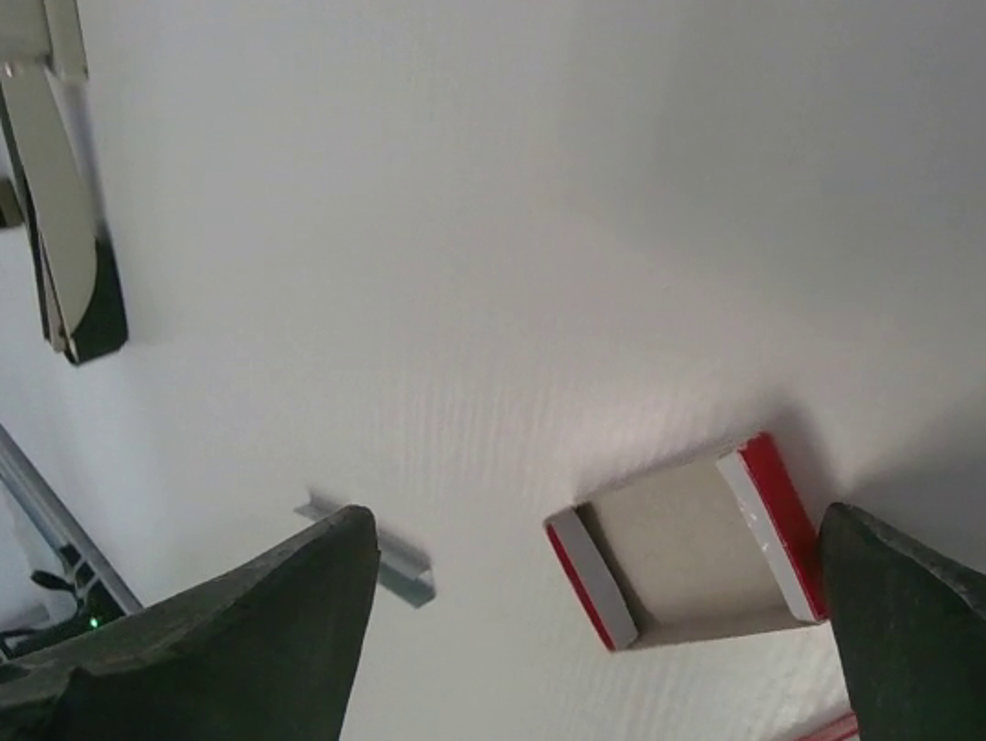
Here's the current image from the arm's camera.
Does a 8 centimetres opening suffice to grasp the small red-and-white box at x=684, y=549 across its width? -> Yep
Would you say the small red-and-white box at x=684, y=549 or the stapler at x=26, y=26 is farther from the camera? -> stapler
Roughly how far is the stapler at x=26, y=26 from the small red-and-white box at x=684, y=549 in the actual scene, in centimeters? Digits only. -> 32.3
